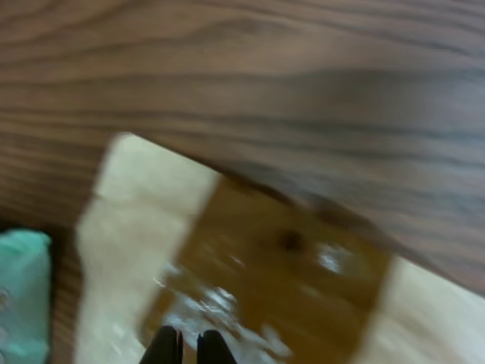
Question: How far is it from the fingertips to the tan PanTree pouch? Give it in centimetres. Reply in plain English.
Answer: Looks like 8.4 cm.

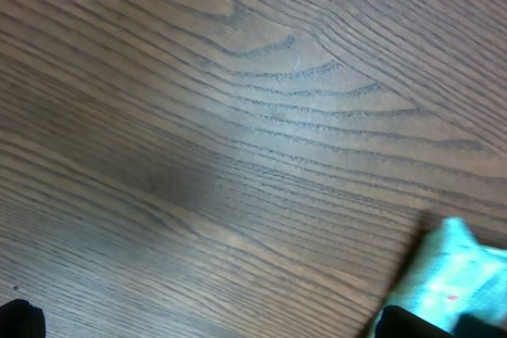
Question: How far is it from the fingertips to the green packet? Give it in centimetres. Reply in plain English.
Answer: Looks like 22.0 cm.

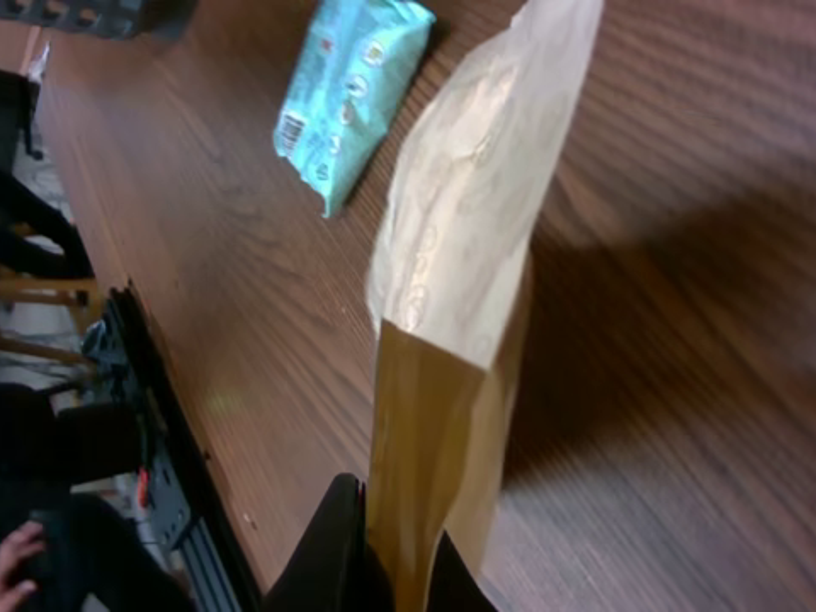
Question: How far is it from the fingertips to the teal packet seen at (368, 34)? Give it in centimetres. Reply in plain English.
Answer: Looks like 24.4 cm.

